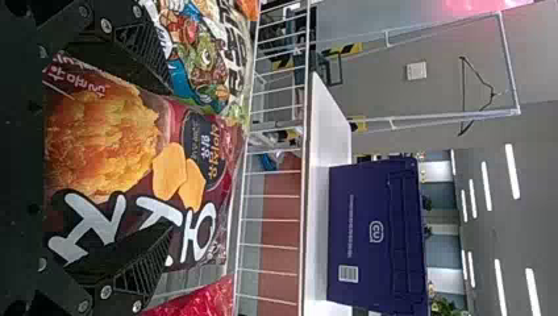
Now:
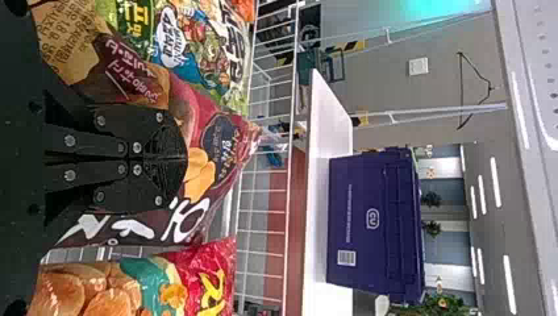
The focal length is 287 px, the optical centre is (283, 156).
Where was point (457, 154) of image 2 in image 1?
[448, 158]
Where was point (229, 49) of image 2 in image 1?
[228, 55]
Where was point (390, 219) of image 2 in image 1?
[395, 232]
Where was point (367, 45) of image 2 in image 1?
[364, 48]
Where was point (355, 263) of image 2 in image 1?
[358, 280]
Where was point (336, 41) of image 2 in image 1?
[333, 44]
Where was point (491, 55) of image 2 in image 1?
[491, 61]
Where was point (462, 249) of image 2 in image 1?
[453, 252]
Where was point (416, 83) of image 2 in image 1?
[414, 88]
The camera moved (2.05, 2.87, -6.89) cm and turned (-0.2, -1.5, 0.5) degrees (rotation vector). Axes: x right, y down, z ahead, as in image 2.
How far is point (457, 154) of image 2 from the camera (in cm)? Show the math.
In image 1: (448, 158)
Lens distortion: small
With the camera's turn undone = (448, 158) rotated by (0.2, 1.5, -0.5) degrees = (458, 156)
Shift in y = 156 - 154 = 2 px, too small to triangulate
Depth: about 885.2 cm
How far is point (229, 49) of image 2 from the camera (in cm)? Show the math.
In image 1: (228, 55)
Lens distortion: small
With the camera's turn undone = (228, 55) rotated by (0.2, 1.5, -0.5) degrees = (235, 55)
Shift in x = 235 - 229 = 6 px, too small to triangulate
Depth: about 36.1 cm
